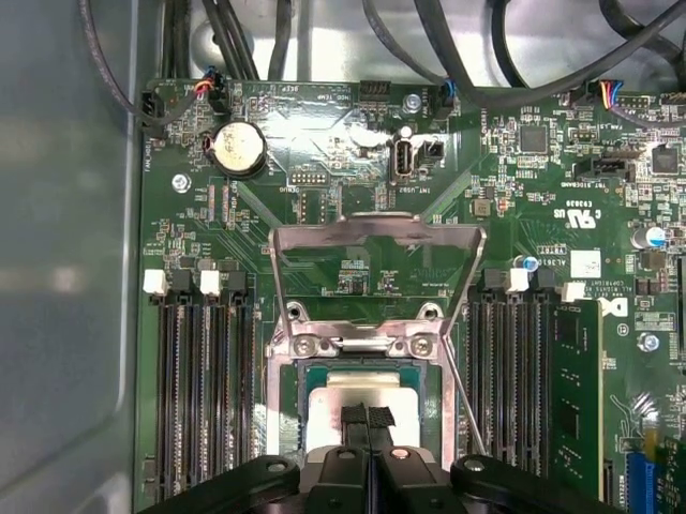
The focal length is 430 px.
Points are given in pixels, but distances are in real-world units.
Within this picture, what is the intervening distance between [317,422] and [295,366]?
23 millimetres

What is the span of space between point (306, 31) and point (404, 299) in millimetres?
129

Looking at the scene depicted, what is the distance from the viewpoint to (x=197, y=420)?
0.17 m

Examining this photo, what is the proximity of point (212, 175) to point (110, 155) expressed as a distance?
0.04m

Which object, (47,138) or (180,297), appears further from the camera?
(180,297)

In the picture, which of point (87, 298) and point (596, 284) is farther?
point (596, 284)

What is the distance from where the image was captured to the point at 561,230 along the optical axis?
0.587 ft

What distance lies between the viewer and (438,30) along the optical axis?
13.1 cm

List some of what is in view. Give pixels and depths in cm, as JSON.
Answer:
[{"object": "round coin battery", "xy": [238, 146], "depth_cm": 16.9}, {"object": "green motherboard", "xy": [354, 182], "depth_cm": 17.6}]

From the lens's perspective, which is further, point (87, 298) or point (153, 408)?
point (153, 408)

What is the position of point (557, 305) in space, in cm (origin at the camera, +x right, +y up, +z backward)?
(8.5, -1.7, -16.7)

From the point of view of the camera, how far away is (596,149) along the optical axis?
0.593ft

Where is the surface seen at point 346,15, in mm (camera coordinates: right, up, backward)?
(2, 113, -192)

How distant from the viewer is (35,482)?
0.12 meters

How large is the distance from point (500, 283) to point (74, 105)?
15.8 centimetres

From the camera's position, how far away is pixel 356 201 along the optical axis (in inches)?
6.93

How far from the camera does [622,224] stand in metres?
0.18

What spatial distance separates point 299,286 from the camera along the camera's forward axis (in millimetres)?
174
